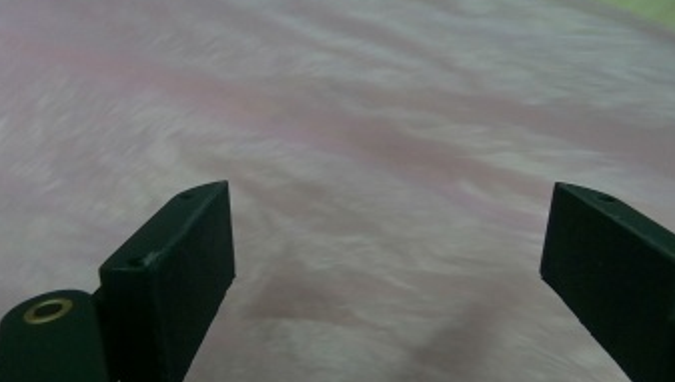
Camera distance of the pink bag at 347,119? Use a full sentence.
As far as I can tell, the pink bag at 347,119 is 5.9 inches from the camera.
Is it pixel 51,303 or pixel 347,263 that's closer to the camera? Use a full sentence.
Between pixel 51,303 and pixel 347,263, the one closer to the camera is pixel 51,303.
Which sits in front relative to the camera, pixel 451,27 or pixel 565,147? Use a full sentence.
Of pixel 565,147 and pixel 451,27, the one nearer the lens is pixel 565,147.
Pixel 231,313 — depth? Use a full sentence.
The camera is separated from pixel 231,313 by 4.8 inches.
